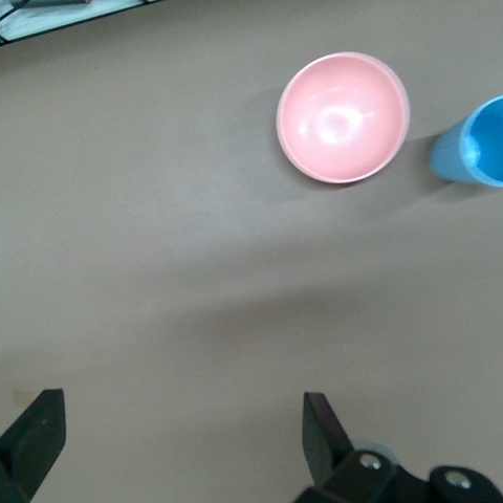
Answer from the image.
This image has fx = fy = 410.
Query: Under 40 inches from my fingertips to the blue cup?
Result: Yes
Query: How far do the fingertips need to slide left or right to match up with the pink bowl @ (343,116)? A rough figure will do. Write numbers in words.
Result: Right by six inches
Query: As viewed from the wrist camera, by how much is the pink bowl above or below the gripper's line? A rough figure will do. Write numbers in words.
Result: Up by seven inches
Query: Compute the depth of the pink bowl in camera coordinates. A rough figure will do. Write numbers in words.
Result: Nineteen inches
